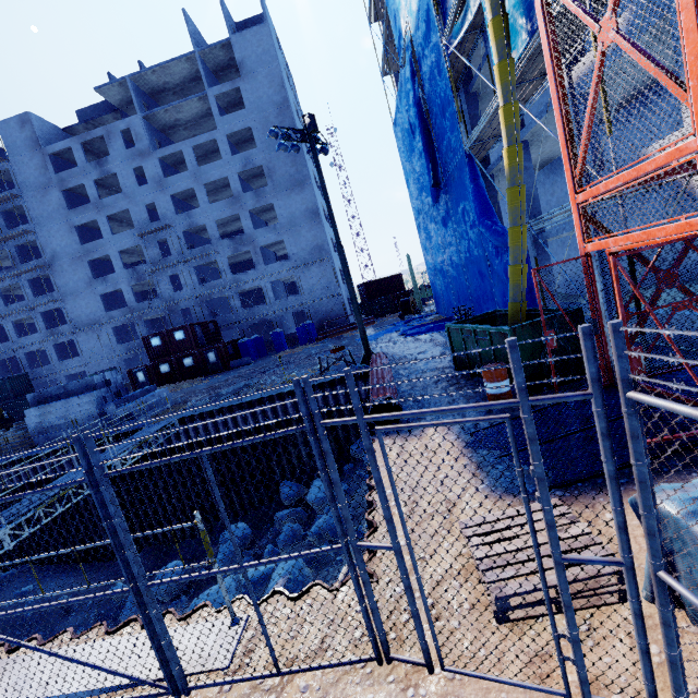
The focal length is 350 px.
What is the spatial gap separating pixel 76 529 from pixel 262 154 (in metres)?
36.1

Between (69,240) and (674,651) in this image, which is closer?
(674,651)

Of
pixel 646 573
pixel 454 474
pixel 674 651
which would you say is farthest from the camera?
pixel 454 474

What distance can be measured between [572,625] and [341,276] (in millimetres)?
45384

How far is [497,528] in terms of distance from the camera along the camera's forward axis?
3879mm

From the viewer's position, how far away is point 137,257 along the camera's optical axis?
46594 millimetres

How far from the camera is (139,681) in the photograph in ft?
11.1

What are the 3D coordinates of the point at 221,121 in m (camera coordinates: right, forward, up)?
(-13.52, 37.12, 24.19)

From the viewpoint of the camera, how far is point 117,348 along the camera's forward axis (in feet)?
137

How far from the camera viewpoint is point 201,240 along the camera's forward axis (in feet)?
146

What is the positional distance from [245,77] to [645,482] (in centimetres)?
4659

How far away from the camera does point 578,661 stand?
2.43m

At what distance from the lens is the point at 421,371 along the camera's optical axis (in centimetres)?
1323

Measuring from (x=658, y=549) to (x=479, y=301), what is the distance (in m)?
16.7

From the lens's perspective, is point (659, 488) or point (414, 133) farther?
point (414, 133)

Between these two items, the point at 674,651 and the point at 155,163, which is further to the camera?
the point at 155,163

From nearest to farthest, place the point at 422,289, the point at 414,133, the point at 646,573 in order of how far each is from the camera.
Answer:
the point at 646,573 → the point at 414,133 → the point at 422,289

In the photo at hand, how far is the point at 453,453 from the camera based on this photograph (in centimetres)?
659

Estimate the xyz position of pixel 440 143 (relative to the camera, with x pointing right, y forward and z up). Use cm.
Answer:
(451, 1730, 1019)

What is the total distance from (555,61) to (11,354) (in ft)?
192

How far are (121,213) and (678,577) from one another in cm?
5147

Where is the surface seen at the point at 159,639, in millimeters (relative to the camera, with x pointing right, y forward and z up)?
(-1788, 3297, -2746)

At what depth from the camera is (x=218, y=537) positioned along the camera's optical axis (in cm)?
1694
